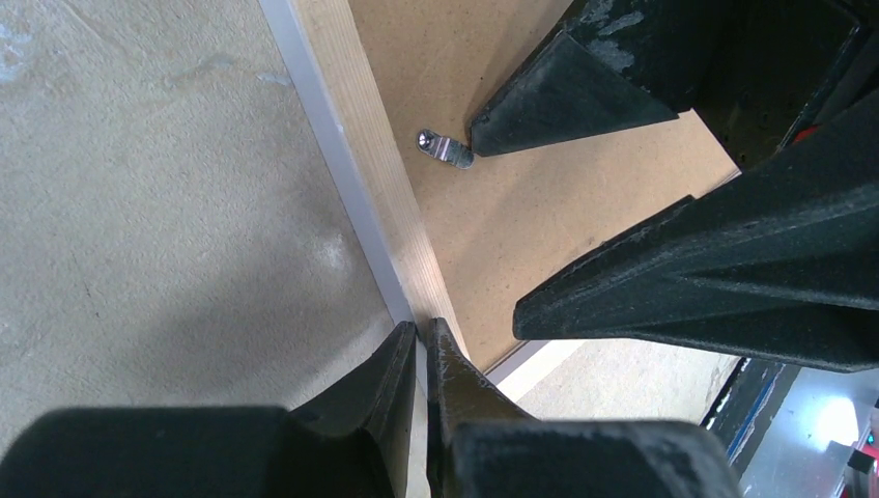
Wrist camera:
Measured along the approach axis, the fingertips are short of the small metal clip by 1.6 in.
The arm's lateral step to align the jaws with the small metal clip is 0.2 in to the right.
